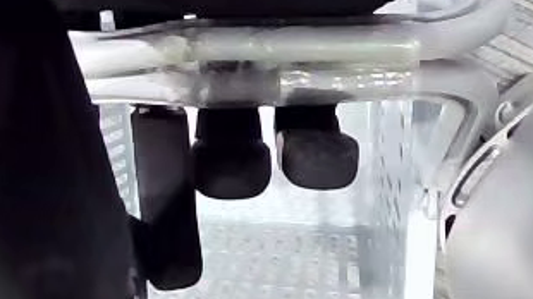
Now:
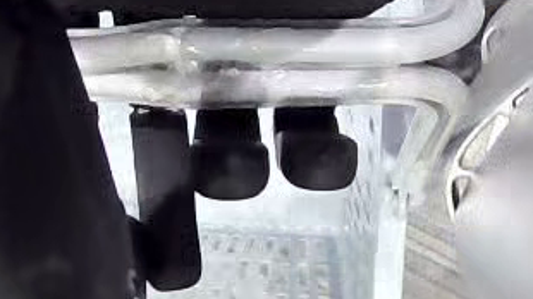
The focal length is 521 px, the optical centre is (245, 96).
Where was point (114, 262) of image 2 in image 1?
on the gripper
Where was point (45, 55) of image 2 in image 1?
on the gripper
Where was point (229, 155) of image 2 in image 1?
moved
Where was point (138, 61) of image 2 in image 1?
moved
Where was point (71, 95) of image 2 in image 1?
on the gripper
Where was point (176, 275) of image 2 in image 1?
on the gripper
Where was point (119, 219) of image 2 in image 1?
on the gripper
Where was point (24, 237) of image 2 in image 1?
on the gripper
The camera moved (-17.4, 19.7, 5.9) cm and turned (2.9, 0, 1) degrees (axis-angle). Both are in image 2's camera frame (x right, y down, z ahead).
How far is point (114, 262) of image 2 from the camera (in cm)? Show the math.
Same point in image 1: it moves with the camera, so can't triangulate
Depth by eye ≈ 8.1 cm
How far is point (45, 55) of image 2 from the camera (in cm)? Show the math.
Same point in image 1: it moves with the camera, so can't triangulate
Depth by eye ≈ 6.3 cm
